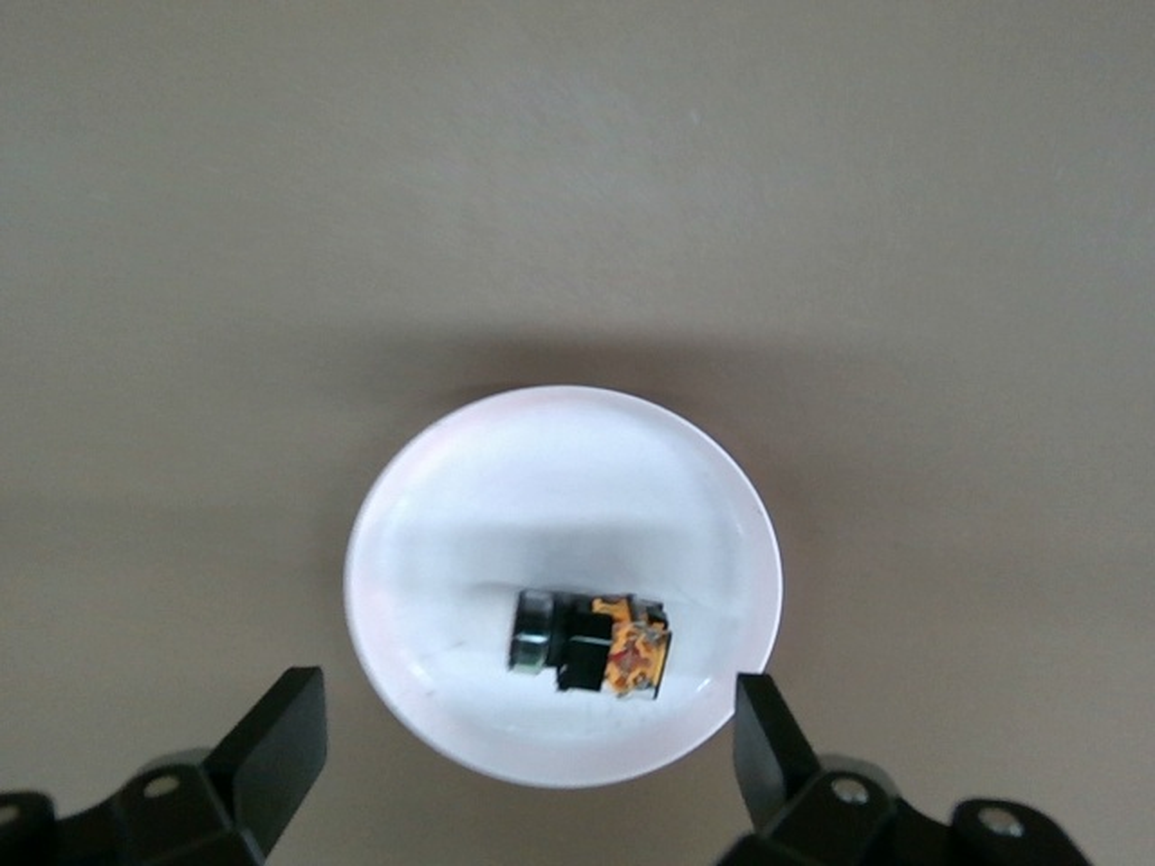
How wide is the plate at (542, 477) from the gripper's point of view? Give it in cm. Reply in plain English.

Somewhere near 18.7 centimetres.

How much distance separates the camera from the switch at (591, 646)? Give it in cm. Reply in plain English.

It's 29.1 centimetres away.

